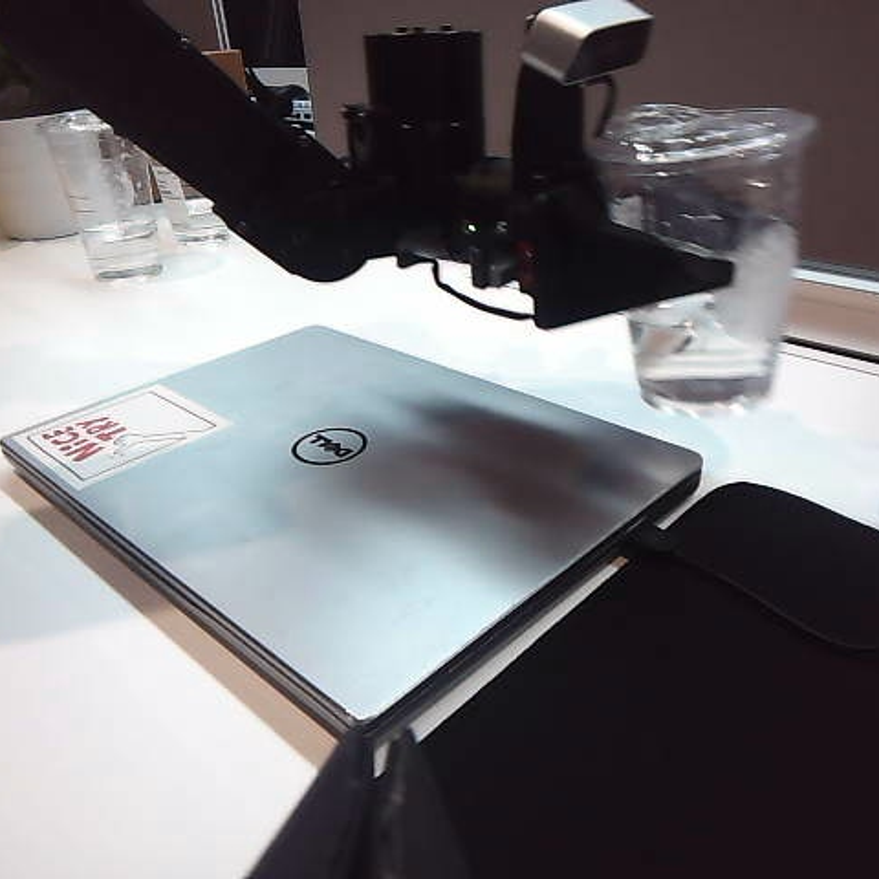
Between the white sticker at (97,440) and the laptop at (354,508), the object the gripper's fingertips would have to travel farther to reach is the white sticker.
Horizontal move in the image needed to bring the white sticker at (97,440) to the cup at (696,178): right.
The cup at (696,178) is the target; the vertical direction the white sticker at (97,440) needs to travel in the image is up.
